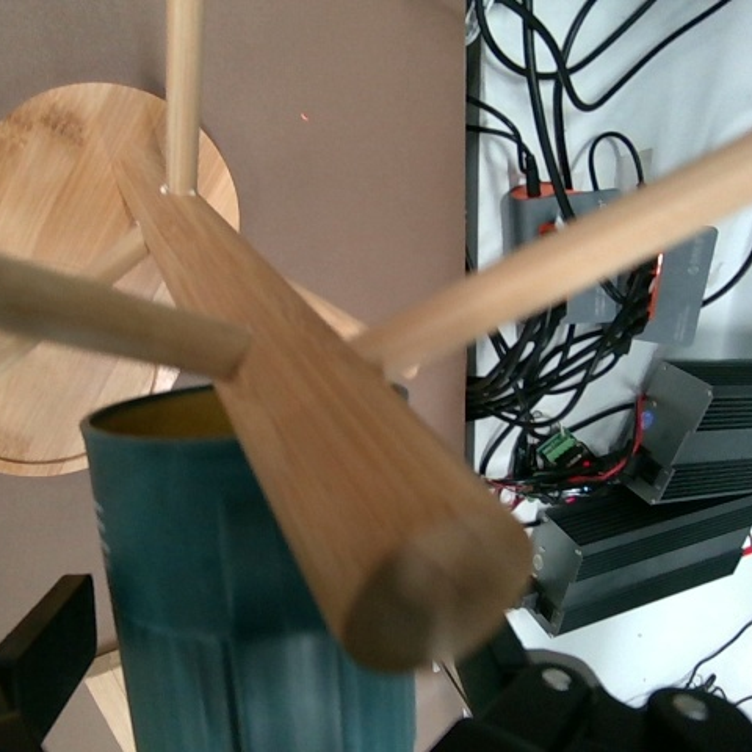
horizontal and vertical gripper correction for the wooden peg rack at (x=274, y=408): right: 0.01 meters, then up: 0.06 meters
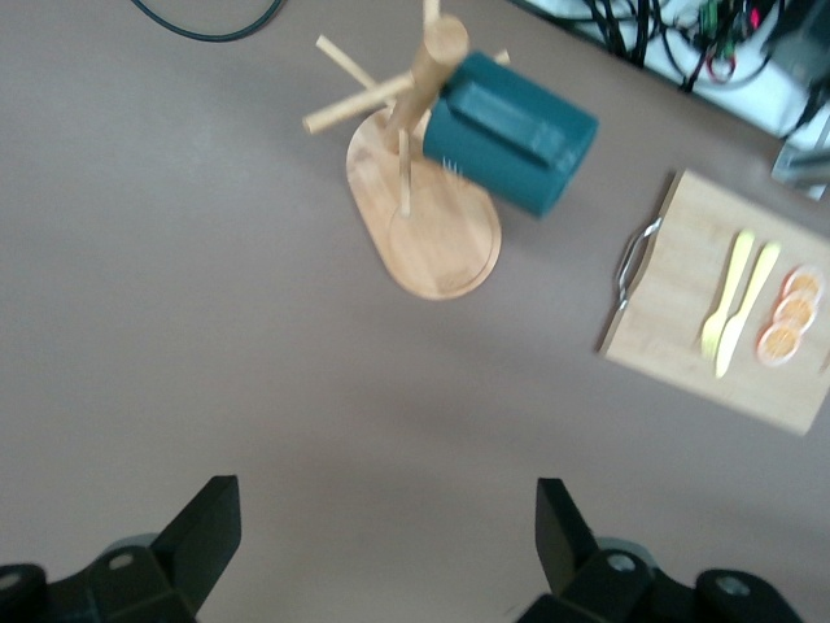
horizontal and vertical gripper correction for the cup at (x=507, y=133): right: 0.06 meters, then up: 0.16 meters
